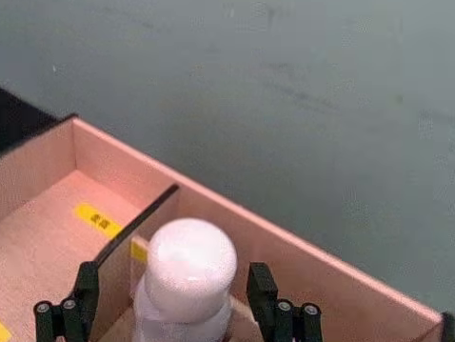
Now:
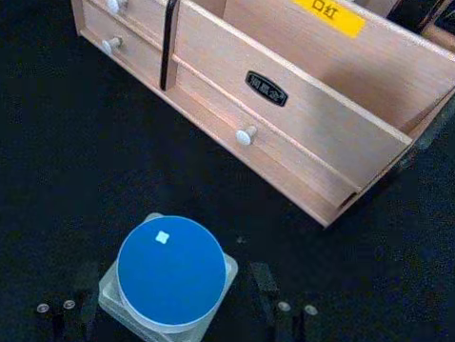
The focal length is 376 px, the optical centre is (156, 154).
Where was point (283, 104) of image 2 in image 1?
out of view
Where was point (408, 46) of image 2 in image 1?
out of view
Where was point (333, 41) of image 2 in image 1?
out of view
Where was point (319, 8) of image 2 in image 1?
out of view
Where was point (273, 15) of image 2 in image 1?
out of view
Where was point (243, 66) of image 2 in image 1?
out of view
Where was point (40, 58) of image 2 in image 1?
out of view
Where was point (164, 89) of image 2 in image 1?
out of view
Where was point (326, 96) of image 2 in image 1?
out of view
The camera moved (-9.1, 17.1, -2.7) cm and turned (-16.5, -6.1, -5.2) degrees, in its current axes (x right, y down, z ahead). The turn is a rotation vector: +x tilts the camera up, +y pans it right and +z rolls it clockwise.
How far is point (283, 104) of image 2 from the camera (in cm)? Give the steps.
Same point in image 1: out of view, so can't triangulate
Depth ≈ 22.9 cm
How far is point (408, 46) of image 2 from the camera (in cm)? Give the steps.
Same point in image 1: out of view, so can't triangulate
Depth ≈ 21.0 cm
